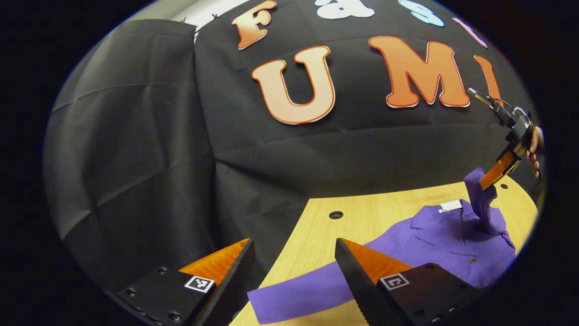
[INFO] distant one of the point at <385, 275>, the point at <252, 55>: point at <252, 55>
[INFO] direct distance the point at <385, 275>–the point at <252, 55> (mm): 818
[INFO] the point at <178, 100> distance from lens (mm): 607
[INFO] larger camera distance the point at <332, 279> or the point at <220, 175>: point at <220, 175>
[INFO] camera depth of the point at <209, 170> (mm): 744
[INFO] depth to the point at <167, 167> (mm): 542
[INFO] line length the point at <167, 167> to the point at <220, 175> (mm): 292
